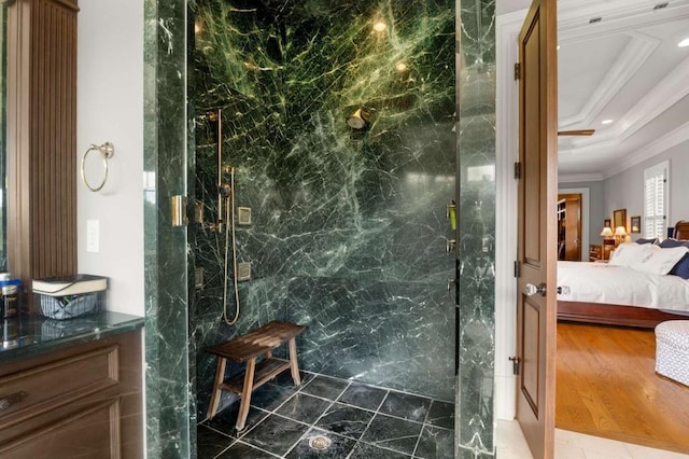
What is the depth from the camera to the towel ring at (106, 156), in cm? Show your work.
Edges: (106, 141), (93, 192)
Actual size across the view ≈ 21.1 cm
Apparent size = sqrt((106 - 93)^2 + (192 - 141)^2) = 53 px
Focal length ≈ 320 px
Distance from the camera = focal length * actual size / apparent size = 320 * 21.1 / 53 = 127.4 cm
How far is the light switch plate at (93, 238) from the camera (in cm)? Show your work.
Edges: (93, 219), (93, 253)
Actual size across the view ≈ 14.2 cm
Apparent size = 253 - 219 = 34 px
Distance from the camera = focal length * actual size / apparent size = 320 * 14.2 / 34 = 133.6 cm
